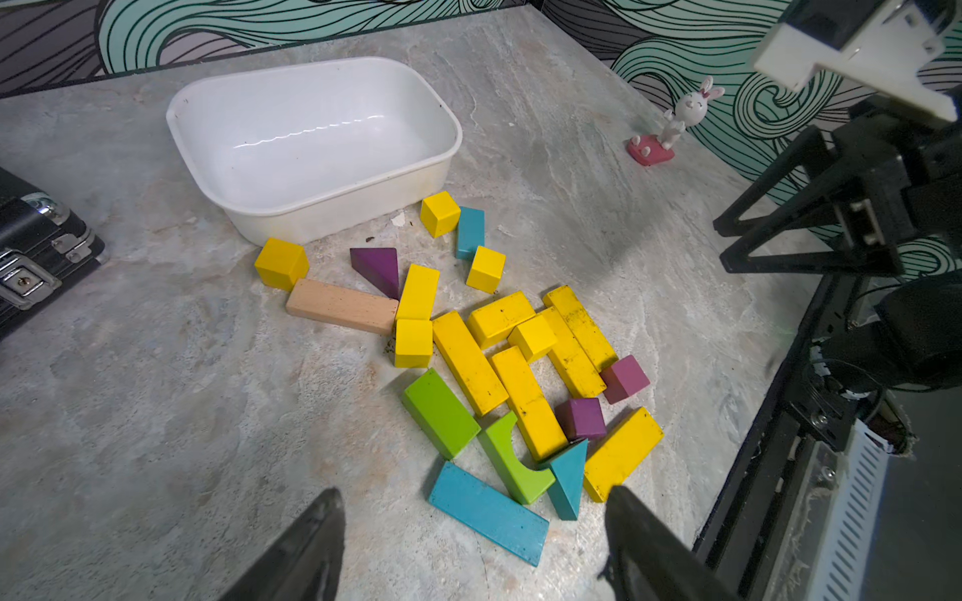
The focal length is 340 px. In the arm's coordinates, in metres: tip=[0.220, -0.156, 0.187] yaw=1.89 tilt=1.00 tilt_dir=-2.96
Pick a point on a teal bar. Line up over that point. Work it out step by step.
Teal bar: pixel (486, 512)
Spot straight below the gripper: (426, 508)
Offset right in the image ≈ 0.043 m
Offset up in the image ≈ -0.003 m
Image right, in the arm's axes = (cos(yaw), sin(yaw)) = (cos(1.89), sin(1.89)) = (-0.314, 0.949)
Image up, in the arm's axes = (-sin(yaw), cos(yaw)) = (-0.949, -0.314)
Move = offset right * image right + offset up * image up = 0.043 * (-0.314, 0.949) + (-0.003) * (-0.949, -0.314) = (-0.011, 0.042) m
New position = tip + move = (0.220, -0.156) + (-0.011, 0.042) = (0.209, -0.114) m
Length of the move = sqrt((-0.011)^2 + 0.042^2) = 0.043 m
Lined up before the move (within 0.02 m)? 0.043 >= 0.02, so no
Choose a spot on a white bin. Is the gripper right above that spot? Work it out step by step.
White bin: pixel (338, 208)
Spot straight below the gripper: (426, 508)
Offset right in the image ≈ -0.096 m
Offset up in the image ≈ 0.218 m
Image right, in the arm's axes = (cos(yaw), sin(yaw)) = (cos(1.89), sin(1.89)) = (-0.314, 0.949)
Image up, in the arm's axes = (-sin(yaw), cos(yaw)) = (-0.949, -0.314)
Move = offset right * image right + offset up * image up = -0.096 * (-0.314, 0.949) + 0.218 * (-0.949, -0.314) = (-0.177, -0.160) m
New position = tip + move = (0.220, -0.156) + (-0.177, -0.160) = (0.043, -0.316) m
Length of the move = sqrt((-0.177)^2 + (-0.160)^2) = 0.239 m
Lined up (within 0.02 m)? 0.239 >= 0.02, so no
